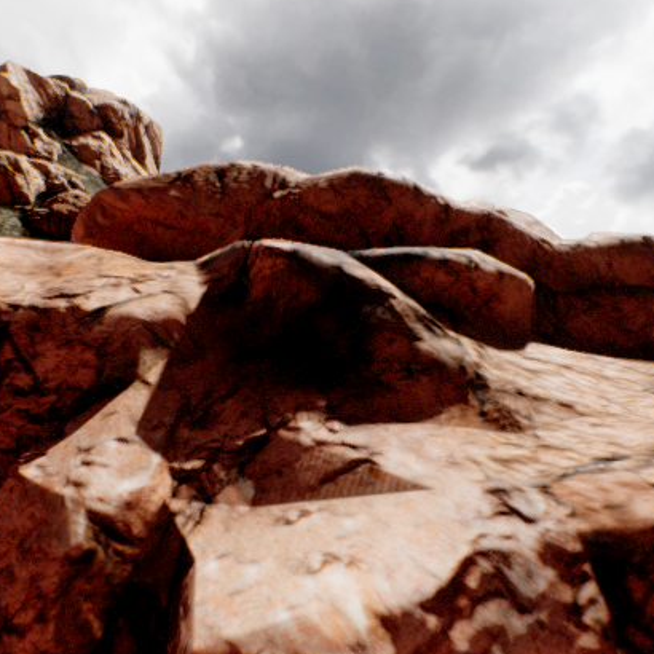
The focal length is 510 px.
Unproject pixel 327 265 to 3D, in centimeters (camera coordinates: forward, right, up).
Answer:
(1682, -2, 197)

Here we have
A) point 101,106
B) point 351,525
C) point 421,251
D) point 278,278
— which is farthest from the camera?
point 101,106

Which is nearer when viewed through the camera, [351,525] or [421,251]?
[351,525]

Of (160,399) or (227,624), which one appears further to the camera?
(160,399)

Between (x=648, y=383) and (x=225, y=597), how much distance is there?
50.6 ft

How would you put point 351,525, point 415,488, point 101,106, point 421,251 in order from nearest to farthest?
point 351,525, point 415,488, point 421,251, point 101,106

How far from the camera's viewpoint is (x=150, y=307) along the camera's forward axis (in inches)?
597

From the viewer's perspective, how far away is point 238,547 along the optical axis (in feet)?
32.3

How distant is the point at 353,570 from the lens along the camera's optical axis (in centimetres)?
824

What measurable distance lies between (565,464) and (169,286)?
12859mm

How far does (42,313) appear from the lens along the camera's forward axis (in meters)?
14.7

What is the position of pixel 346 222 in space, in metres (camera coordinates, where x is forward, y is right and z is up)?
(22.00, 0.78, 4.37)

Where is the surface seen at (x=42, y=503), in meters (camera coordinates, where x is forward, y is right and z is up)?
(9.88, -5.83, -3.60)

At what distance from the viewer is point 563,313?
21.6 metres

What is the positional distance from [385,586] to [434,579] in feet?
2.72

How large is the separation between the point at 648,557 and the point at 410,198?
16.1 m

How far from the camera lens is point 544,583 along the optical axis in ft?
27.5

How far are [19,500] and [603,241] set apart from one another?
79.7 feet

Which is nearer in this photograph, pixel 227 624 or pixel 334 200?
pixel 227 624

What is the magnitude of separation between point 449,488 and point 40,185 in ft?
222

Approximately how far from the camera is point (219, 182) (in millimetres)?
24215

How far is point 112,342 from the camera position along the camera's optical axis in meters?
13.9

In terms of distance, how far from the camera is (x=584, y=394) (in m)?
15.0
